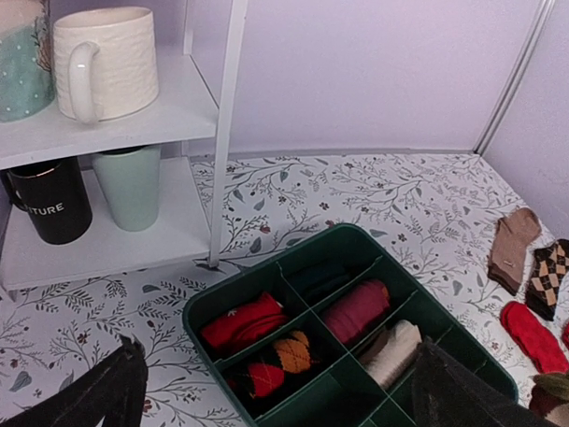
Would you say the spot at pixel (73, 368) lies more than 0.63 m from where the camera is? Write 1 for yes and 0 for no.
0

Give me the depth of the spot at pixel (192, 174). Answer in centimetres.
Somewhere near 47.8 cm.

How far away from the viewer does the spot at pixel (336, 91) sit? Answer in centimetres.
About 58.0 cm from the camera.

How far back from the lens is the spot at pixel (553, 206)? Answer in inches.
Around 26.0 in.

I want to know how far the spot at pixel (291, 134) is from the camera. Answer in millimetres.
About 619 mm from the camera.

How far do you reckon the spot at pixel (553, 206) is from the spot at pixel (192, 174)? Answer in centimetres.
Somewhere around 90.2 cm.

